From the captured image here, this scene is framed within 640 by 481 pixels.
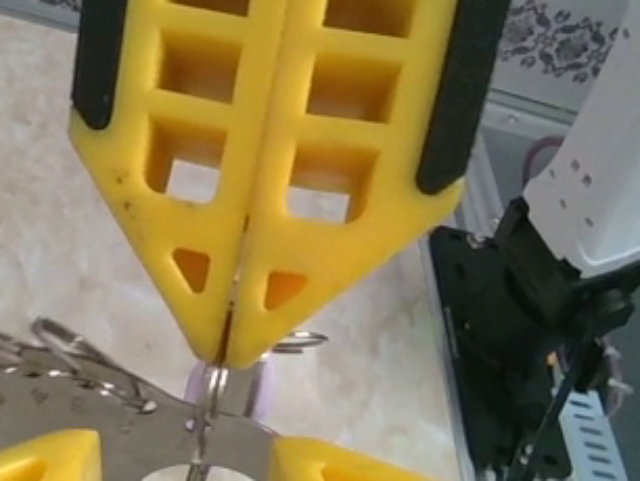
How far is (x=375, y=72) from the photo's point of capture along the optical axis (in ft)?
0.341

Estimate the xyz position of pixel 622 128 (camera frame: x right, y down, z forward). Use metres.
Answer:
(0.152, -0.058, 0.447)

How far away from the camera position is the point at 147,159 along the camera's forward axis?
105 millimetres

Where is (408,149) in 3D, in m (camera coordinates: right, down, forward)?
(0.011, -0.011, 0.105)

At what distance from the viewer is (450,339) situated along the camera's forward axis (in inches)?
24.49

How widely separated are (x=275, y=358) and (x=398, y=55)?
1.510 feet

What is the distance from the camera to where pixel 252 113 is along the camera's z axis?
0.103 metres

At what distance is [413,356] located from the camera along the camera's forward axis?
599 mm

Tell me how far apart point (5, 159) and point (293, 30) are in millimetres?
503

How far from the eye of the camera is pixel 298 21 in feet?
0.330

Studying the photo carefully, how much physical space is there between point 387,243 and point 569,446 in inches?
21.40

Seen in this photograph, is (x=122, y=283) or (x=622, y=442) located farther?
(x=622, y=442)

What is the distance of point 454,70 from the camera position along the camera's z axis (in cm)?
10.2

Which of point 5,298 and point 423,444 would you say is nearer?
point 5,298

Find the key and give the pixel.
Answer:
(229,390)

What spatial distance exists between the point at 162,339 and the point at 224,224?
1.400ft

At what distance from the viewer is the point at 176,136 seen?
0.109 meters

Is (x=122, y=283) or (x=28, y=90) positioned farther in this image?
(x=28, y=90)
